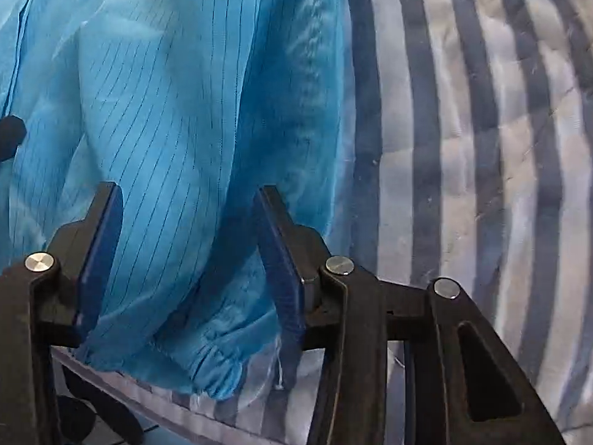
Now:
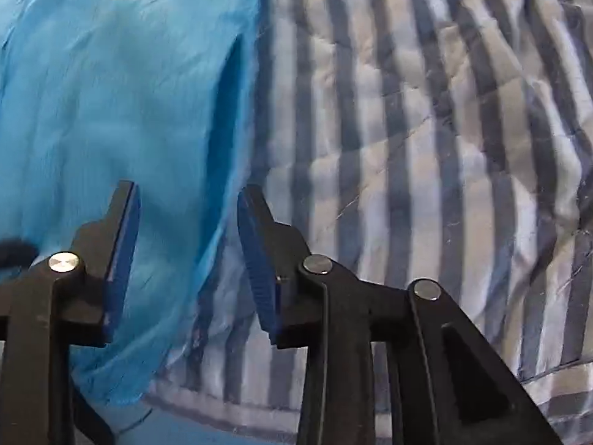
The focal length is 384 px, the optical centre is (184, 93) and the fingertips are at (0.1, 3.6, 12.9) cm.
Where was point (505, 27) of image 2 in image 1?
out of view
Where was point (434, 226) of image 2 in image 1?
[582, 226]
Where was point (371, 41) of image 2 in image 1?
out of view
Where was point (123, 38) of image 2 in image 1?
out of view
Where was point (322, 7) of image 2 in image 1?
out of view
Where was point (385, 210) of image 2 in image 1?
[533, 208]
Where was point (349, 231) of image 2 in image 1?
[490, 234]
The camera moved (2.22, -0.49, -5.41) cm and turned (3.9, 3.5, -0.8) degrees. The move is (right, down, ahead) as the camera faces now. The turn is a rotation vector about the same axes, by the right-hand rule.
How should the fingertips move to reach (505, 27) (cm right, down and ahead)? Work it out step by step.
Same point in image 1: out of view, so can't triangulate
Estimated depth ≈ 12.3 cm
Right of the camera ≈ 14.1 cm
Down from the camera ≈ -2.9 cm
From the fingertips = (right, down, depth) − fingertips = (14.1, -2.9, 12.3) − (0.1, 3.6, 12.9) = (14.0, -6.5, -0.6) cm
Is that point where the fingertips would close? no
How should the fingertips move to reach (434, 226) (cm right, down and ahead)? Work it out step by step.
Same point in image 1: (582, 226)
Lens distortion: too large to triangulate
Estimated depth ≈ 12.1 cm
Right of the camera ≈ 9.8 cm
Down from the camera ≈ 5.2 cm
From the fingertips = (right, down, depth) − fingertips = (9.8, 5.2, 12.1) − (0.1, 3.6, 12.9) = (9.7, 1.6, -0.8) cm
Is that point where the fingertips would close? no
